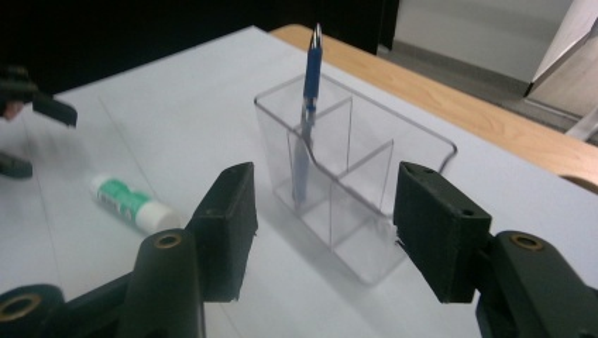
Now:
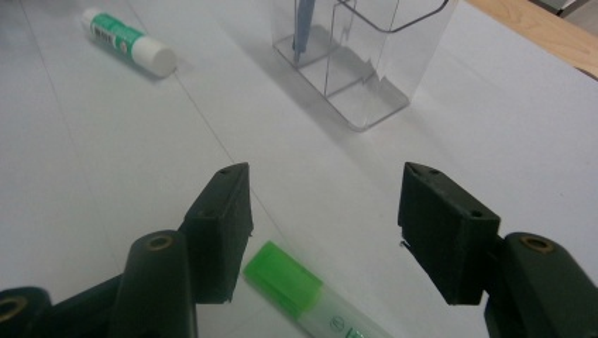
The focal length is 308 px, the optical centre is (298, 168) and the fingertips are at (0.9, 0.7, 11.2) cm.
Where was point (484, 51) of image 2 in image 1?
[479, 172]
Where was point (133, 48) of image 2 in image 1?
[137, 216]
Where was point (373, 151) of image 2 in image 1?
[388, 308]
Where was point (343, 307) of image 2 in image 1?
out of view
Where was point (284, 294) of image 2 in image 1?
out of view
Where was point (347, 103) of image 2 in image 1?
[355, 252]
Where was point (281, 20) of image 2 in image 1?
[279, 162]
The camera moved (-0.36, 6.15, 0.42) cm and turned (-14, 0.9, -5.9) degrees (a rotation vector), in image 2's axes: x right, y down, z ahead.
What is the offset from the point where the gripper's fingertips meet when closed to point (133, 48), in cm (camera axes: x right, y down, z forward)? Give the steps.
Match in image 1: (137, 216)
Lens distortion: small
Without the rotation = (137, 216) rotated by (14, -0.9, 5.9) degrees = (131, 123)
Parallax in y = 123 - 48 = 75 px
Pixels from centre = 123 - 168 = -45 px
Depth = (focal length · move down - pixels from centre · move ahead) / parallax = (308 · 6.15 - (-45) · 0.42) / 75 = (1894.2 - (-18.9)) / 75 = 1913.1 / 75 = 25.5 cm
Right of the camera ≈ -13.8 cm
Down from the camera ≈ -10.1 cm
From the fingertips = (right, down, depth) - fingertips = (-13.8, -10.1, 25.5) - (0.9, 0.7, 11.2) = (-14.7, -10.8, 14.3) cm
Would closing now pinch that exact spot? no
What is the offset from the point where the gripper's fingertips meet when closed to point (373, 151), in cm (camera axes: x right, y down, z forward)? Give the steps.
Match in image 1: (388, 308)
Lens distortion: small
Without the rotation = (388, 308) rotated by (14, -0.9, 5.9) degrees = (366, 232)
Parallax in y = 232 - 151 = 81 px
Pixels from centre = 232 - 168 = 64 px
Depth = (focal length · move down - pixels from centre · move ahead) / parallax = (308 · 6.15 - 64 · 0.42) / 81 = (1894.2 - 26.88) / 81 = 1867.32 / 81 = 23.1 cm
Right of the camera = (x - centre x) · depth / focal length = (373 - 298) · 23.1 / 308 = 5.6 cm
Down from the camera = (y - centre y) · depth / focal length = (151 - 168) · 23.1 / 308 = -1.3 cm
From the fingertips = (right, down, depth) - fingertips = (5.6, -1.3, 23.1) - (0.9, 0.7, 11.2) = (4.7, -2.0, 11.9) cm
Would closing now pinch that exact spot? no
